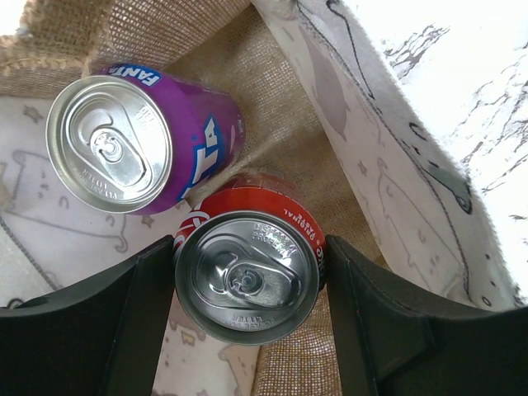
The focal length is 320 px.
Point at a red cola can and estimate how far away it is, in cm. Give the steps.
Pixel: (250, 247)
Endpoints: (187, 313), (311, 215)
Apparent span = √((311 - 187)² + (313 - 215)²) = 158 px
Physical span ≈ 6.1 cm
Distance from the camera = focal length × physical span / apparent span = 320 × 6.1 / 158 = 12.4 cm
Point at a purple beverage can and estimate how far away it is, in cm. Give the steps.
Pixel: (138, 135)
Endpoints: (119, 212), (163, 73)
Apparent span = √((163 - 119)² + (212 - 73)²) = 146 px
Physical span ≈ 6.1 cm
Distance from the camera = focal length × physical span / apparent span = 320 × 6.1 / 146 = 13.4 cm
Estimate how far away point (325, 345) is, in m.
0.199
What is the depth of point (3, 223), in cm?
12.0
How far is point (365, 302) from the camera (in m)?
0.083
